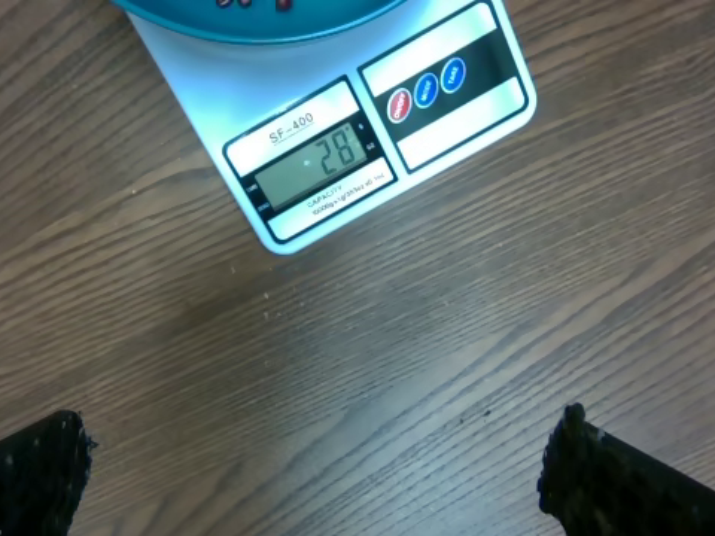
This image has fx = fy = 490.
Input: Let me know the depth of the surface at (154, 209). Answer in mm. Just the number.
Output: 246
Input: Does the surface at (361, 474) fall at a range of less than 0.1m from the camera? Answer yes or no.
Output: no
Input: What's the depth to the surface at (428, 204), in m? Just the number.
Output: 0.260
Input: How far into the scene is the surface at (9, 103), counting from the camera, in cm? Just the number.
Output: 23.1
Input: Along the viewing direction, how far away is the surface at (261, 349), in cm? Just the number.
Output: 26.5
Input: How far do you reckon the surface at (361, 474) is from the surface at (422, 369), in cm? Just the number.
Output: 7.3
